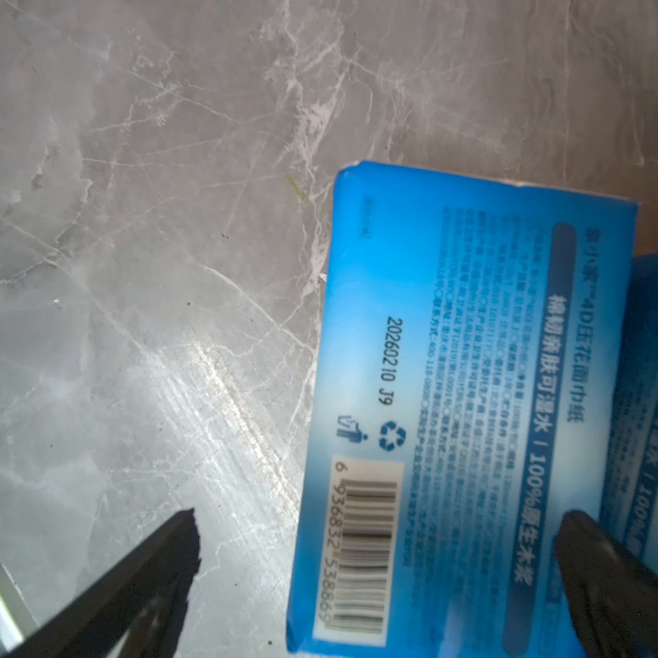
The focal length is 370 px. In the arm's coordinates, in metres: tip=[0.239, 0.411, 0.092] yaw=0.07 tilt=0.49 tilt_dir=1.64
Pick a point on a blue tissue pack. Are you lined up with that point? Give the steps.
Blue tissue pack: at (463, 400)
Spot straight below the gripper: (382, 530)
Error right in the image: about 0.020 m
Error up in the image: about 0.032 m
Image right, in the arm's axes = (cos(yaw), sin(yaw)) = (cos(0.07), sin(0.07)) = (0.998, 0.070)
Image up, in the arm's axes = (-sin(yaw), cos(yaw)) = (-0.070, 0.998)
Move = error right * image right + error up * image up = 0.020 * (0.998, 0.070) + 0.032 * (-0.070, 0.998) = (0.018, 0.033) m
Goal = tip + move = (0.239, 0.411) + (0.018, 0.033) = (0.257, 0.444) m
Length of the move = sqrt(0.018^2 + 0.033^2) = 0.038 m
Lined up (within 0.02 m)? 0.038 >= 0.02, so no
